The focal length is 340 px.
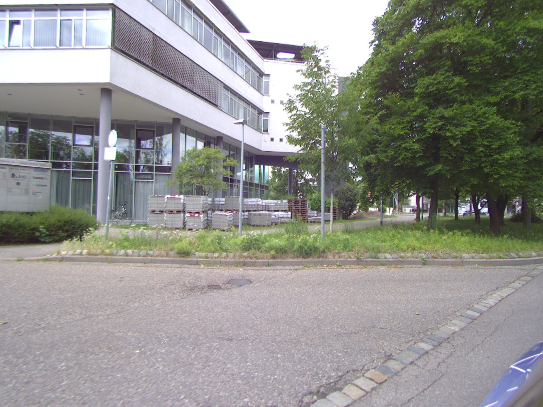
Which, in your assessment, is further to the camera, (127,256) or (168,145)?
(168,145)

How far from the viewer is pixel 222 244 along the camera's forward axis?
25.0 feet

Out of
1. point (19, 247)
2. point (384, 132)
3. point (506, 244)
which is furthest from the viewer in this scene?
point (384, 132)

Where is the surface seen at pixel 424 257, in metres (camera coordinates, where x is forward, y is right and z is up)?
(8.01, 3.51, -1.19)

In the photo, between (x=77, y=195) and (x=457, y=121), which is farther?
(x=77, y=195)

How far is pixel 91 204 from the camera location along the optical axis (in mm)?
20484

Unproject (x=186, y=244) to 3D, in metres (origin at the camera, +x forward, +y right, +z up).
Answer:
(7.35, -1.88, -0.87)

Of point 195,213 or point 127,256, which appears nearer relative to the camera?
point 127,256

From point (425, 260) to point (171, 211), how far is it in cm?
1153

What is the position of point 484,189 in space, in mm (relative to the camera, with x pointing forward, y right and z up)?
(14890, 9022, 599)

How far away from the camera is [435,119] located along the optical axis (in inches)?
445

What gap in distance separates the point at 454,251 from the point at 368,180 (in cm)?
651

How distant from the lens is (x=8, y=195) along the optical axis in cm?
990

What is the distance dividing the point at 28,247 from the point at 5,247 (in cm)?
55

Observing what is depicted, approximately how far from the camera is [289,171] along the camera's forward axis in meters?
40.4

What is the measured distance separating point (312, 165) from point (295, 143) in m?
1.97

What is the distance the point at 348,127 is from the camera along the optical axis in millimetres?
10986

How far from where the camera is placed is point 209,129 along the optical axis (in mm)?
23880

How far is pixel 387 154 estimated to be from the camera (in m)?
11.9

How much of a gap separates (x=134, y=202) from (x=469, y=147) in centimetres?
1820

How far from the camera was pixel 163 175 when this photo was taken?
859 inches

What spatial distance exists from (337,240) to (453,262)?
2661 millimetres

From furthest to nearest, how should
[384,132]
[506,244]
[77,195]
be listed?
[77,195], [384,132], [506,244]
